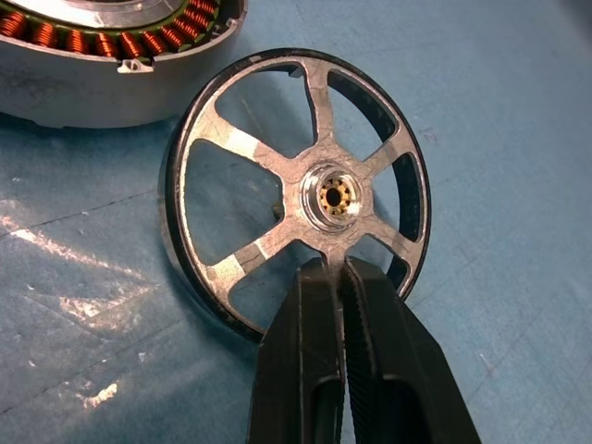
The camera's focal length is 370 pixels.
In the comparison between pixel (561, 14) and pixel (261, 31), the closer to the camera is pixel (261, 31).
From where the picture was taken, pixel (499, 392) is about 5.8 in away.
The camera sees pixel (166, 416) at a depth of 3.6 in.
